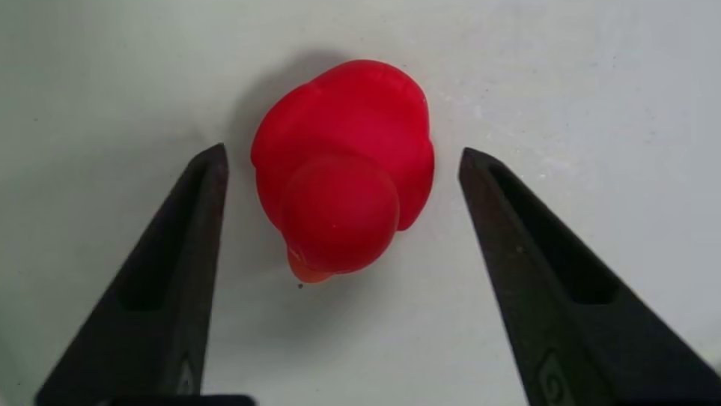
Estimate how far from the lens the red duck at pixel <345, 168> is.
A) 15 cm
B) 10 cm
B

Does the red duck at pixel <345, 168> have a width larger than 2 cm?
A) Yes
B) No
A

